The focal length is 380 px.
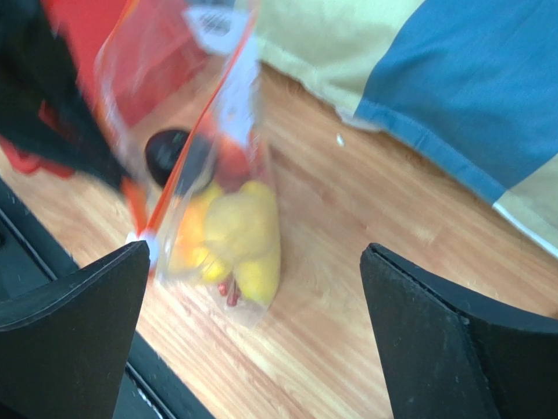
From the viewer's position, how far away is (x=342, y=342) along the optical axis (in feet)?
1.300

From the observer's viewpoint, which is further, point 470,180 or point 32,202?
point 32,202

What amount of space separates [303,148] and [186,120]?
163 mm

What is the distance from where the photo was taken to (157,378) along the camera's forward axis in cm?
41.4

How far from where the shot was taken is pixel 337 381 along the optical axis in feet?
1.266

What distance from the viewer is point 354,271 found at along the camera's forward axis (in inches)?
16.36

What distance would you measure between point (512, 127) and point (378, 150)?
15.9cm

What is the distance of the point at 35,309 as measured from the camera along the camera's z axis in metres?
0.082

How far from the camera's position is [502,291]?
392 mm

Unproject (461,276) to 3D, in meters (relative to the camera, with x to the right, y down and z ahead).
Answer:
(0.188, 0.070, 0.401)

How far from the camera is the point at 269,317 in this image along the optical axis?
1.354 feet

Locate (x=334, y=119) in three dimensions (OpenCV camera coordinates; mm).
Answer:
(68, -111, 469)

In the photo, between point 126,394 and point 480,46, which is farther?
point 126,394

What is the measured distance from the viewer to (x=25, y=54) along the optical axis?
5.43 inches

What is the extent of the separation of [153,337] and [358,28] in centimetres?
38.9

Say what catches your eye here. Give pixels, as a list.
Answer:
- dark round fruit (165,150)
- bag (222,187)

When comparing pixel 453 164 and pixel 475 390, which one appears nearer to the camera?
pixel 475 390

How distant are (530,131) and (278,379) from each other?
0.321 m
